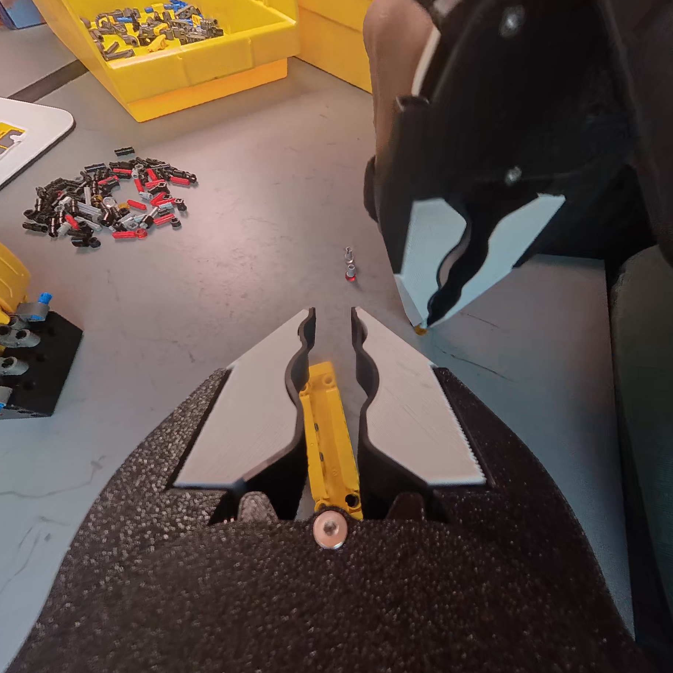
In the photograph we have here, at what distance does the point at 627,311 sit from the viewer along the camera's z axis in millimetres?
199

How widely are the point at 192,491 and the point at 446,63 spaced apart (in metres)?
0.123

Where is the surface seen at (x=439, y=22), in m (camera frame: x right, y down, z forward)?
(0.027, -0.081, 0.078)

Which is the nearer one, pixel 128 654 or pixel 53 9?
pixel 128 654

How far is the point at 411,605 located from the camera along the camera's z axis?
43mm

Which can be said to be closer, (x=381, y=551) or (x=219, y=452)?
(x=381, y=551)

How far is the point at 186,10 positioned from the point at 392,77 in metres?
0.528

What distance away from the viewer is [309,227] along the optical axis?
0.253 m

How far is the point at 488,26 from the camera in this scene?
7.5 cm

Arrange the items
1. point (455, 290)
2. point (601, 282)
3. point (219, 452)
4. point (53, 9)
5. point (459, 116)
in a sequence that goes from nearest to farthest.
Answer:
point (219, 452) → point (459, 116) → point (455, 290) → point (601, 282) → point (53, 9)

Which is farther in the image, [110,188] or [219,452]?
[110,188]

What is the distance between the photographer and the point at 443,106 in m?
0.089

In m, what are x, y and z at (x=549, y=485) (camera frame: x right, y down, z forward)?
(0.046, 0.032, 0.063)

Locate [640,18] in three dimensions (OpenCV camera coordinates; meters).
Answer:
(0.046, -0.049, 0.046)

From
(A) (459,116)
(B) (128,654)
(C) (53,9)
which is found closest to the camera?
(B) (128,654)

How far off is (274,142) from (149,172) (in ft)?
0.403

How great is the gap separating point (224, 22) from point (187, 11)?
0.220 ft

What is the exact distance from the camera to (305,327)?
0.393 ft

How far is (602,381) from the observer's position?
196 mm

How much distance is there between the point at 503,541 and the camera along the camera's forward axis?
53mm

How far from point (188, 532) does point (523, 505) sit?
0.066 metres

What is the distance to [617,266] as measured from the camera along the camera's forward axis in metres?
0.242
